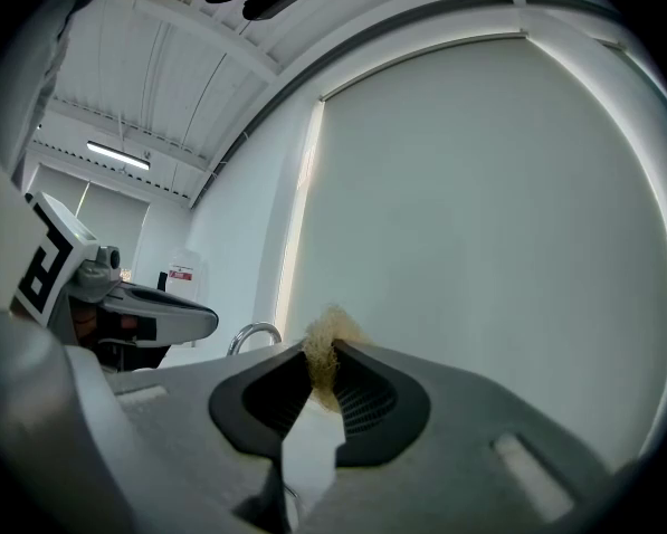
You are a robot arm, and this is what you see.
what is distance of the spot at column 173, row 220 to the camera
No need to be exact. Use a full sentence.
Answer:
The camera is separated from the spot at column 173, row 220 by 115 inches.
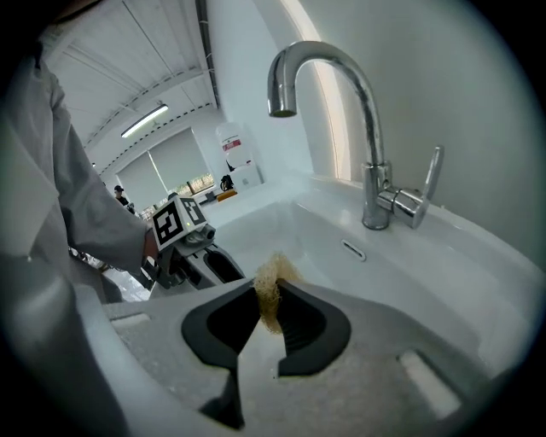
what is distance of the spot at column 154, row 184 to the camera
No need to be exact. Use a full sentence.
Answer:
The camera is separated from the spot at column 154, row 184 by 141 inches.
